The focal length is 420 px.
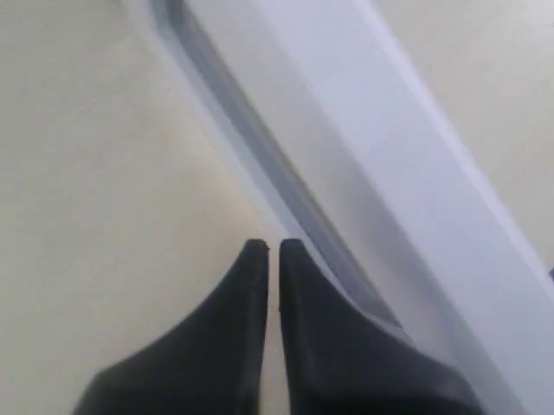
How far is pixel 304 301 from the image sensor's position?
8.7 cm

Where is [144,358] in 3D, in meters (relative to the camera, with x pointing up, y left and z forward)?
(-0.026, 0.020, 0.066)

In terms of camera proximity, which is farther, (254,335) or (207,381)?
(254,335)

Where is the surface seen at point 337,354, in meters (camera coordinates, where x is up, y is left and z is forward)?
(-0.025, -0.009, 0.065)

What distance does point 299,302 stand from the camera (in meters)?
0.09

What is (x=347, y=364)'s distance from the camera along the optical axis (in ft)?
0.20

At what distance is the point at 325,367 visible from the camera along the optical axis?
0.201 ft

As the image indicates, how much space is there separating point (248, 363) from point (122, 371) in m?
0.02

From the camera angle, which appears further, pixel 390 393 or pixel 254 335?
pixel 254 335

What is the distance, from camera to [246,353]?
2.78 inches

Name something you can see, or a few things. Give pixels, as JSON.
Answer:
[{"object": "blurred white bar", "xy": [415, 174]}]

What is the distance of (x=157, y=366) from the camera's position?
0.205ft

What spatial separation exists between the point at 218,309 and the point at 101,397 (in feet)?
0.11

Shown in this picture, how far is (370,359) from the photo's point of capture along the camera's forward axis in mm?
64

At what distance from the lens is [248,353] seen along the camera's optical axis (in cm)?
7.4

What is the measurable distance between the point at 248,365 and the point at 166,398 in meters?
0.03
